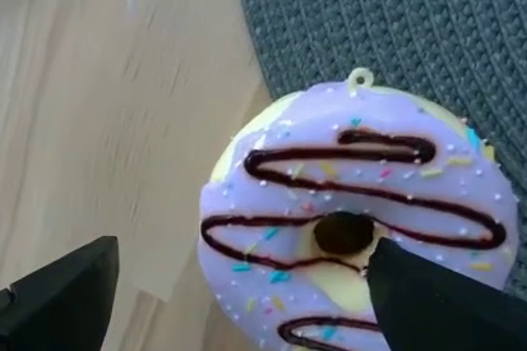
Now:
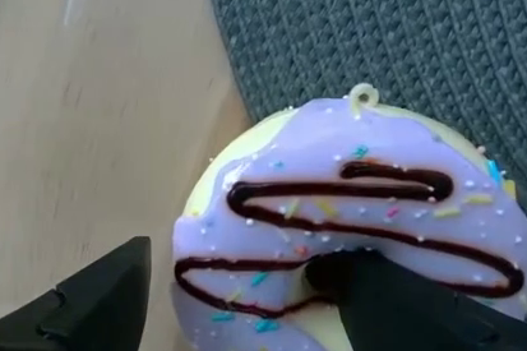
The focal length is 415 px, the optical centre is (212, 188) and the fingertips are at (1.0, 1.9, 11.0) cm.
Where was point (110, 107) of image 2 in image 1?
[157, 86]
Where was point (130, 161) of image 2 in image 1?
[173, 133]
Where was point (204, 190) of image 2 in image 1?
[226, 159]
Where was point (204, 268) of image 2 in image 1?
[225, 224]
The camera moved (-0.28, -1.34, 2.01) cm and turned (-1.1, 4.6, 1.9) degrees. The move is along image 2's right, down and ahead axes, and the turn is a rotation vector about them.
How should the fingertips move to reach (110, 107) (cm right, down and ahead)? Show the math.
In image 1: (157, 86)
Lens distortion: small
With the camera's turn undone = (157, 86) rotated by (1.1, -4.6, -1.9) degrees = (119, 78)
Disparity in y = 78 - 107 = -29 px
Pixels from centre = 78 - 188 = -110 px
Depth = (focal length * move down - pixels from centre * move ahead) / disparity = (415 * (-1.34) - (-110) * 2.01) / (-29) = (-556.1 - (-221.1)) / (-29) = -335 / (-29) = 11.6 cm
Right of the camera = (x - centre x) * depth / focal length = (110 - 212) * 11.6 / 415 = -2.9 cm
Down from the camera = (y - centre y) * depth / focal length = (107 - 188) * 11.6 / 415 = -2.3 cm
Offset = (right, down, depth) - fingertips = (-2.9, -2.3, 11.6) - (1.0, 1.9, 11.0) = (-3.9, -4.2, 0.6) cm
Would the fingertips close on that exact spot? no
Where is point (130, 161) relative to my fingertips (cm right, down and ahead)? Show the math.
In image 1: (173, 133)
Lens distortion: small
With the camera's turn undone = (173, 133) rotated by (1.1, -4.6, -1.9) degrees = (137, 126)
Disparity in y = 126 - 161 = -35 px
Pixels from centre = 126 - 188 = -62 px
Depth = (focal length * move down - pixels from centre * move ahead) / disparity = (415 * (-1.34) - (-62) * 2.01) / (-35) = (-556.1 - (-124.62)) / (-35) = -431.48 / (-35) = 12.3 cm
Right of the camera = (x - centre x) * depth / focal length = (130 - 212) * 12.3 / 415 = -2.4 cm
Down from the camera = (y - centre y) * depth / focal length = (161 - 188) * 12.3 / 415 = -0.8 cm
Offset = (right, down, depth) - fingertips = (-2.4, -0.8, 12.3) - (1.0, 1.9, 11.0) = (-3.4, -2.7, 1.3) cm
Would the fingertips close on that exact spot? no
